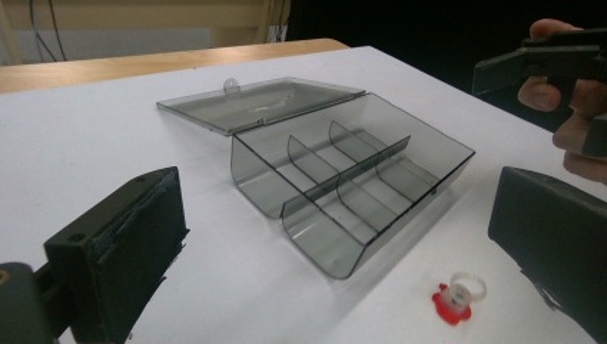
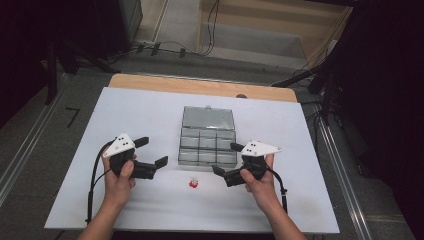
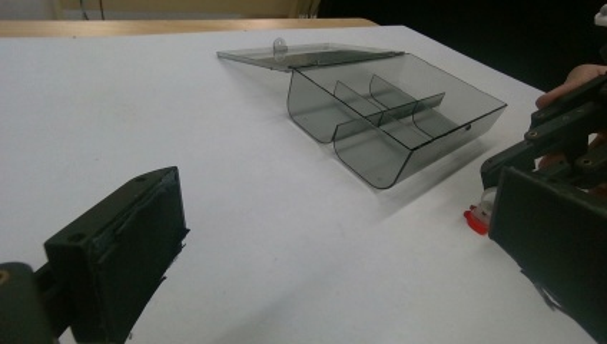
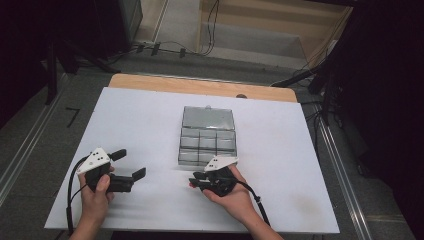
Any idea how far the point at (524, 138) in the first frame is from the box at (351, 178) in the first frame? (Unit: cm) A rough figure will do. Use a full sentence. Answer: A string stretched from the point at (524, 138) in the first frame to the box at (351, 178) in the first frame would measure 33 centimeters.
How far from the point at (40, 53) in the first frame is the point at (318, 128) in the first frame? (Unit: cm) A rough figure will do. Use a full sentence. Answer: The direct distance between the point at (318, 128) in the first frame and the point at (40, 53) in the first frame works out to 143 centimeters.
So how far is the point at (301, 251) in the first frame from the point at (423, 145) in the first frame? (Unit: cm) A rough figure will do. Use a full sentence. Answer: The real-world distance between the point at (301, 251) in the first frame and the point at (423, 145) in the first frame is approximately 18 centimeters.
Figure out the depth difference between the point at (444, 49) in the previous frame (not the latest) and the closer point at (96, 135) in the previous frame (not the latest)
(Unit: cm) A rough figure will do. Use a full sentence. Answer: Relative to the point at (96, 135) in the previous frame (not the latest), the point at (444, 49) in the previous frame (not the latest) is further back by 38 centimeters.
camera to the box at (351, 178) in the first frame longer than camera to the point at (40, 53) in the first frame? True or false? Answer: False
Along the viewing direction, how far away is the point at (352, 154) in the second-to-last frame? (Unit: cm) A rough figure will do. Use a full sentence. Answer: The depth of the point at (352, 154) in the second-to-last frame is 24 centimeters.
